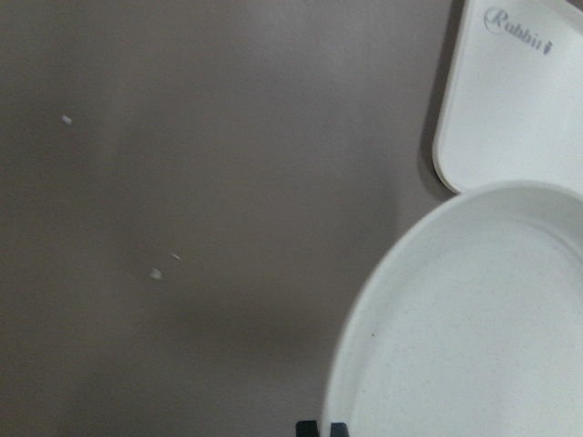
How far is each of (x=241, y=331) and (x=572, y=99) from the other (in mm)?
385

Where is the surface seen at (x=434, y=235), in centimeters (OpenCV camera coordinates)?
(6.5, 0.7, 19.5)

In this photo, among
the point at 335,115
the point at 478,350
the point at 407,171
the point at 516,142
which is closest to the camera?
the point at 478,350

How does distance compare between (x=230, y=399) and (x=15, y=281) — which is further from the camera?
(x=230, y=399)

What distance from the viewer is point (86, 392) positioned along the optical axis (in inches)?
9.34

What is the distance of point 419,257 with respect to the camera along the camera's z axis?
19.4cm

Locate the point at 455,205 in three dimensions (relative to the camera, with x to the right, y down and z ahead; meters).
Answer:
(0.076, -0.007, 0.196)

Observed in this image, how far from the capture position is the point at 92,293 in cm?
24.1

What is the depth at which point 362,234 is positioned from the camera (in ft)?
1.024

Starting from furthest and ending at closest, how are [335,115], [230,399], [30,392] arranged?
[335,115] > [230,399] > [30,392]

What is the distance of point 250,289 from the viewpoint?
0.277 metres

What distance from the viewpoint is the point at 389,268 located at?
0.618ft

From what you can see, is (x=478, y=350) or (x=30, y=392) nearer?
(x=478, y=350)

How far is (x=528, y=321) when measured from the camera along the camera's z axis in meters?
0.213

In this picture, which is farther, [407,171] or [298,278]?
[407,171]

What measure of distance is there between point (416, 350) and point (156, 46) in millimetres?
229

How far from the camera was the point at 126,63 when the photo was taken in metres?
0.254

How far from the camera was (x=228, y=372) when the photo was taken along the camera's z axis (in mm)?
269

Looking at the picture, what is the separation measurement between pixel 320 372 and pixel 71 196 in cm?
19.5

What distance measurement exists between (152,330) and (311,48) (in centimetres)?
21.8

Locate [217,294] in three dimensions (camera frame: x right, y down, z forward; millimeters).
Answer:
(-47, 47, 269)

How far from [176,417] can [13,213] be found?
0.489 feet

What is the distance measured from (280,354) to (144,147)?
0.159 meters
